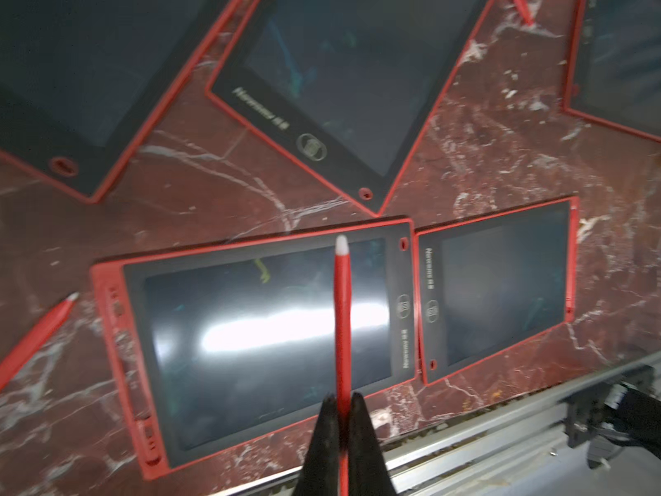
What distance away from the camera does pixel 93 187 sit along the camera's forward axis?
0.528 feet

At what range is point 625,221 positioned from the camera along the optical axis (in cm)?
34.6

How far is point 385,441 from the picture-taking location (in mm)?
269

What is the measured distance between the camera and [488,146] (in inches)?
9.94

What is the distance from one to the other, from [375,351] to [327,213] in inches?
4.77

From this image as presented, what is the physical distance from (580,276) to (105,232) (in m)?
0.473

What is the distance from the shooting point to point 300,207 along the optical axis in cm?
20.5

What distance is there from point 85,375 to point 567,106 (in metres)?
0.454

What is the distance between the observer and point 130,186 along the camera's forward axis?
169 millimetres

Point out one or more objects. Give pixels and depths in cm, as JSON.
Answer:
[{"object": "red stylus", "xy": [342, 317], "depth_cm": 6.8}, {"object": "writing tablet", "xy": [222, 365], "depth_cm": 20.1}, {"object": "red clip strip", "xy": [115, 326], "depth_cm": 17.7}]

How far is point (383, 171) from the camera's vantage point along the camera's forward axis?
218 mm

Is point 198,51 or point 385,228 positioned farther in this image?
point 385,228

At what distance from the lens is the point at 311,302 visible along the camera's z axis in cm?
21.6

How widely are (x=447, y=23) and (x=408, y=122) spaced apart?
0.080m

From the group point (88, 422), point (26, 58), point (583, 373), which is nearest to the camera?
point (26, 58)

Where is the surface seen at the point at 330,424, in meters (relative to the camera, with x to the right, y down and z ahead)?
(0.000, 0.046, 0.078)

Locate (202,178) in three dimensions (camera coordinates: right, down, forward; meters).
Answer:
(-0.081, -0.041, 0.181)

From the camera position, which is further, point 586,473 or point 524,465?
point 586,473
